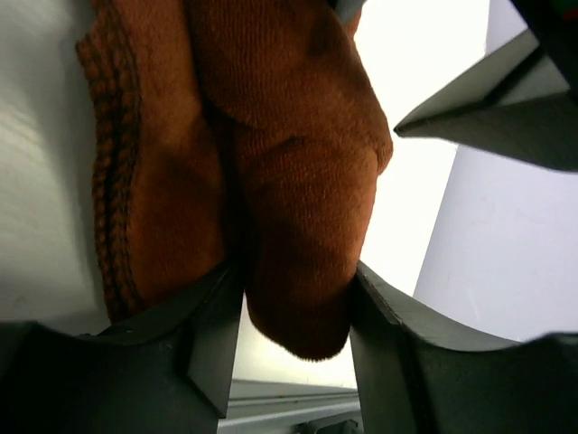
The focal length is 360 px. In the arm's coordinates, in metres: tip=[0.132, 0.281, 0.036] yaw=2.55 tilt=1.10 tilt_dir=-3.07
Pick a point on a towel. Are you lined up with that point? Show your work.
Towel: at (244, 140)
Spot straight below the gripper: (234, 249)
Offset right in the picture ≈ -0.035 m (measured parallel to the ground, though from here the point appears right of the landing spot)
Offset up in the picture ≈ 0.054 m
Picture right, in the arm's axes = (cos(yaw), sin(yaw)) = (cos(2.55), sin(2.55)) = (-0.830, 0.558)
Picture up, in the arm's axes = (-sin(yaw), cos(yaw)) = (-0.558, -0.830)
Move = offset right × picture right + offset up × picture up = -0.035 × (-0.830, 0.558) + 0.054 × (-0.558, -0.830) = (-0.001, -0.064) m
Target = tip + move = (0.132, 0.281) + (-0.001, -0.064) = (0.131, 0.217) m
Distance to move = √((-0.001)² + (-0.064)²) = 0.064 m
Lined up (within 0.02 m)? 0.064 ≥ 0.02, so no
